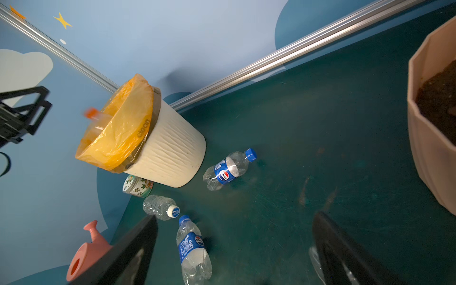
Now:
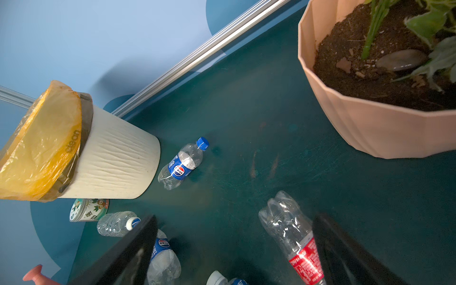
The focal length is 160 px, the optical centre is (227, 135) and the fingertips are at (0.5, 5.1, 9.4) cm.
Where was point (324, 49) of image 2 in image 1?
[433, 89]
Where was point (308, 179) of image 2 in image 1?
[373, 228]
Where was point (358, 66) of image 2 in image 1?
out of view
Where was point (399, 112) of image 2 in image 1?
out of view
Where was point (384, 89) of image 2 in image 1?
out of view
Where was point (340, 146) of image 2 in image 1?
[426, 203]
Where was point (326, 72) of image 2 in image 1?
[433, 117]
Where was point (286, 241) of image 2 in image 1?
out of view
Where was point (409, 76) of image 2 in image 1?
out of view
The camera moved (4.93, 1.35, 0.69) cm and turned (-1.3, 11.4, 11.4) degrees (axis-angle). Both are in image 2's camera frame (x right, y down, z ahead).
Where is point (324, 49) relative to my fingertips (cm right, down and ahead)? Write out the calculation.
Same point in image 1: (433, 89)
Lens distortion: small
With the camera's turn undone = (433, 89) rotated by (1.3, -11.4, -11.4) degrees = (356, 64)
Disparity in x = 356 - 324 = 32 px
Pixels from centre = 356 - 227 = 129 px
Depth = (focal length * move right - pixels from centre * move ahead) / disparity = (160 * 4.93 - 129 * 0.69) / 32 = (788.8 - 89.01) / 32 = 699.79 / 32 = 21.9 cm
Right of the camera ~ 13.2 cm
Down from the camera ~ -10.9 cm
From the fingertips = (right, down, depth) - fingertips = (13.2, -10.9, 21.9) - (0.5, 5.1, 9.4) = (12.7, -16.0, 12.5) cm
Between the fingers? no
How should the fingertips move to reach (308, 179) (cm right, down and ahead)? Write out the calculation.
Same point in image 1: (373, 228)
Lens distortion: small
With the camera's turn undone = (373, 228) rotated by (1.3, -11.4, -11.4) degrees = (334, 187)
Disparity in x = 334 - 308 = 26 px
Pixels from centre = 334 - 227 = 107 px
Depth = (focal length * move right - pixels from centre * move ahead) / disparity = (160 * 4.93 - 107 * 0.69) / 26 = (788.8 - 73.83) / 26 = 714.97 / 26 = 27.5 cm
Right of the camera ~ 13.9 cm
Down from the camera ~ 7.1 cm
From the fingertips = (right, down, depth) - fingertips = (13.9, 7.1, 27.5) - (0.5, 5.1, 9.4) = (13.4, 2.0, 18.1) cm
Between the fingers? no
